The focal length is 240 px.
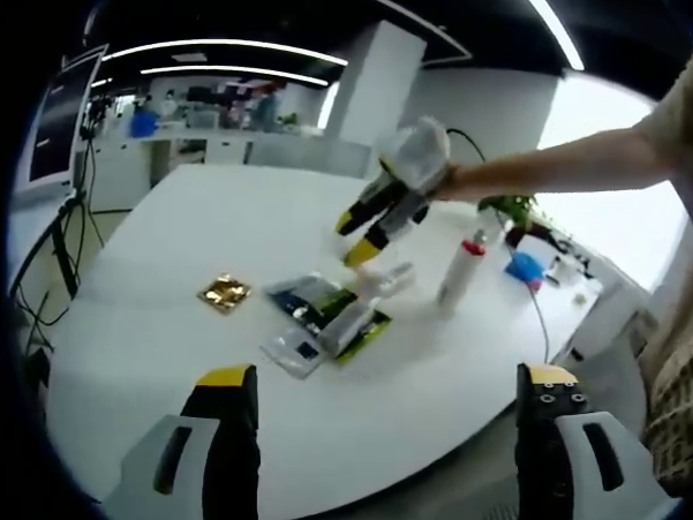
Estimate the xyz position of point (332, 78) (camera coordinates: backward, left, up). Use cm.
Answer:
(-413.7, 43.4, 380.3)

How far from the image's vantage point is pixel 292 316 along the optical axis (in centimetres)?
30.9

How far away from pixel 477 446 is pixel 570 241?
161.3cm

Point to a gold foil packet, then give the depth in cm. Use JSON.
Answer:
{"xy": [225, 292], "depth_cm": 31.7}

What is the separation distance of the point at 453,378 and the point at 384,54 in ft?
9.96

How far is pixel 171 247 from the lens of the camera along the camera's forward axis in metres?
0.37

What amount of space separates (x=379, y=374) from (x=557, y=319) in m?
0.54

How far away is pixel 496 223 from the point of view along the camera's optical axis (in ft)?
3.00

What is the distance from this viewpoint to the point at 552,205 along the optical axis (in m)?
1.61

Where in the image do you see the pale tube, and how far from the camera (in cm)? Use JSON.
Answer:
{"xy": [384, 285], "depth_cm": 39.2}

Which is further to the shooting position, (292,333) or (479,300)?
(479,300)

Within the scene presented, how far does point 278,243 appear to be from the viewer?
468mm

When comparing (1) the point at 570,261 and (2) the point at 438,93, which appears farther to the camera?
(2) the point at 438,93

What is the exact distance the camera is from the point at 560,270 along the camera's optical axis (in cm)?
79.5

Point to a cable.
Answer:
[539, 311]

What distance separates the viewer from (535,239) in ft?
1.93

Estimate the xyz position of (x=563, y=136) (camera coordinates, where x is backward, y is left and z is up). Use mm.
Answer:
(-1408, -2008, 1222)

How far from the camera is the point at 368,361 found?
0.28m

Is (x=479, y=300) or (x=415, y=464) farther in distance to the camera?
(x=479, y=300)

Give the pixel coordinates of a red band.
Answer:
(473,249)

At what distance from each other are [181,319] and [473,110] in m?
3.22
